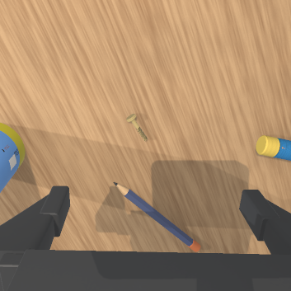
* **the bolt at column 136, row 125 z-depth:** 10.5in
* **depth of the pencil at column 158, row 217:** 12.0in
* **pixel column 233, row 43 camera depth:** 9.8in
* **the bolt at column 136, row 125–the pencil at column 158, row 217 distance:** 4.1in
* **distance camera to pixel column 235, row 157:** 11.5in
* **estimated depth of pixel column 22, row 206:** 11.9in
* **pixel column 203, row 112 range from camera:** 10.7in
